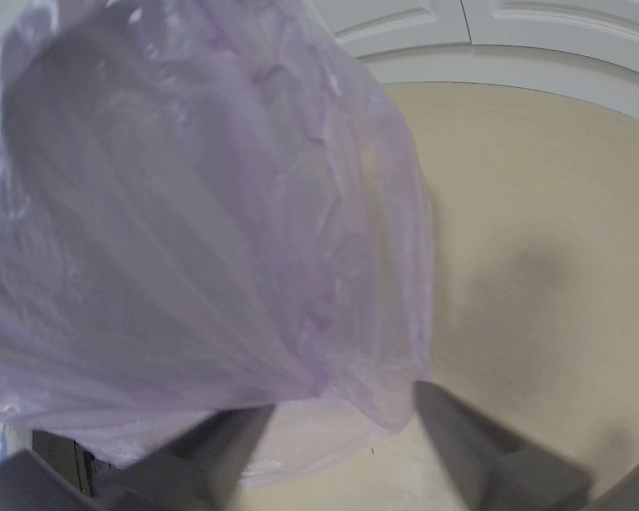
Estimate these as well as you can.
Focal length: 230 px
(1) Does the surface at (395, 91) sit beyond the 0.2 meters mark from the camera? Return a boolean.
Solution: True
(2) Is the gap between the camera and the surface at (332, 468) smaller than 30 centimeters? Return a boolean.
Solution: True
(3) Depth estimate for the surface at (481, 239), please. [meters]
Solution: Somewhere near 0.198 meters.
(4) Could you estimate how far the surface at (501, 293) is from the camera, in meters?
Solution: The camera is 0.165 meters from the surface at (501, 293).
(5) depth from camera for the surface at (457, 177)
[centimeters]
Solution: Close to 25.1 centimeters.
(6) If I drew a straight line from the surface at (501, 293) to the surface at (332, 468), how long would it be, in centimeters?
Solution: Approximately 21.7 centimeters.
